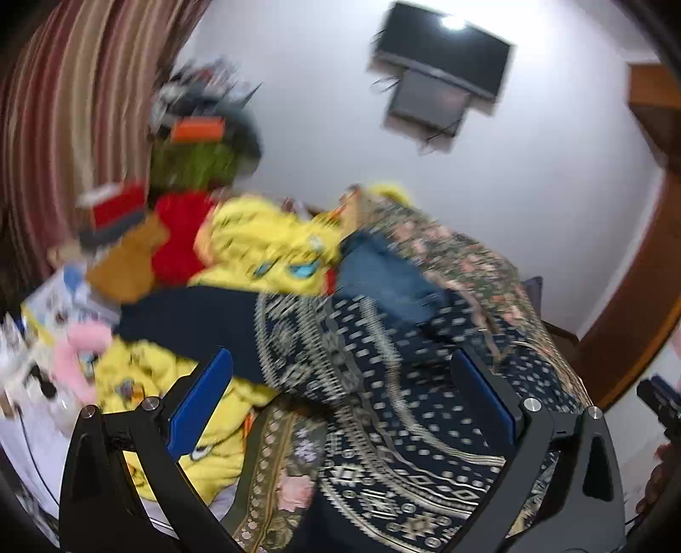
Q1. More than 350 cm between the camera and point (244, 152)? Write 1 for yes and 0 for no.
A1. 0

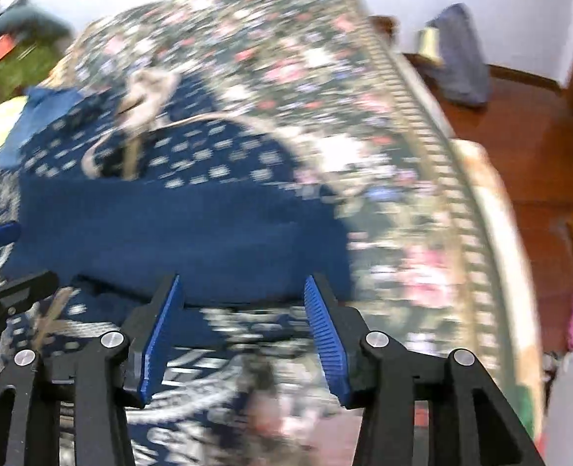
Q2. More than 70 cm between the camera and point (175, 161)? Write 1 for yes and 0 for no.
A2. 0

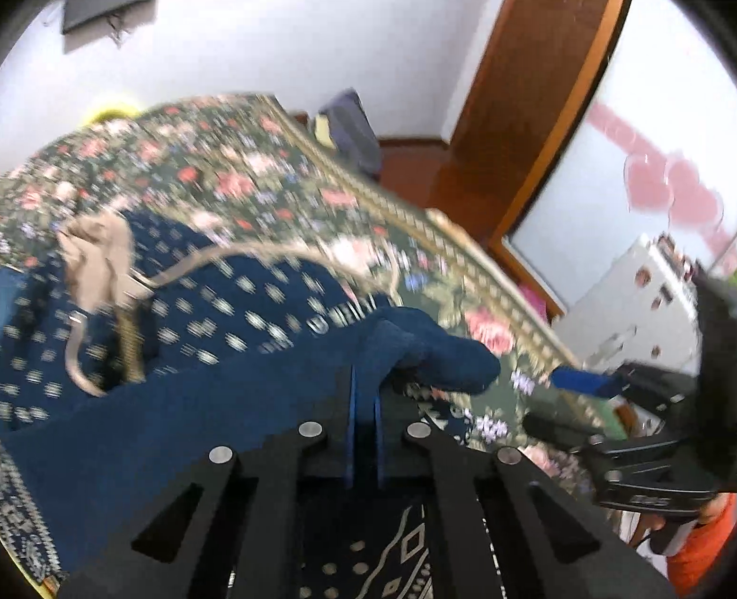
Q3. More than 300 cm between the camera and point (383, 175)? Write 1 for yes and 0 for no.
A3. 0

